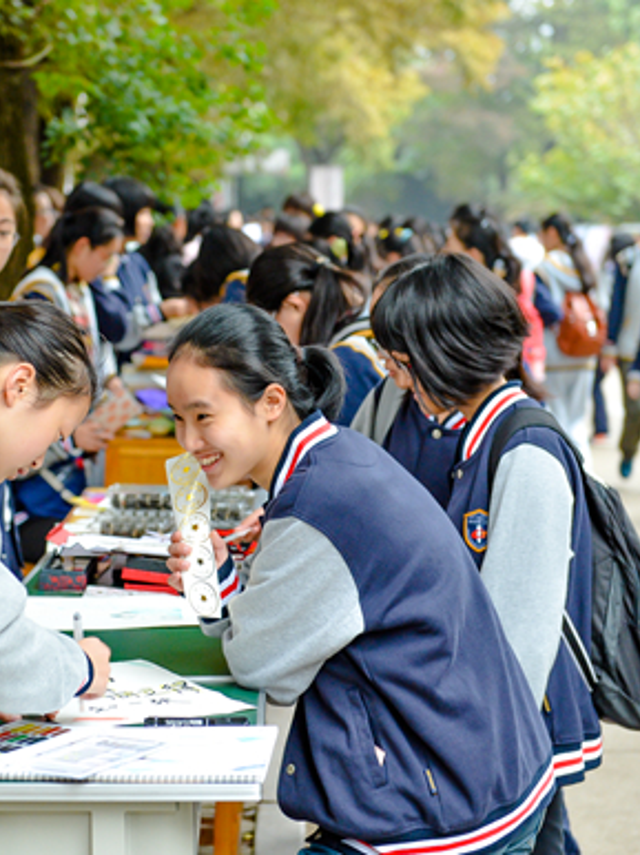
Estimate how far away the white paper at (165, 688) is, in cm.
243.0
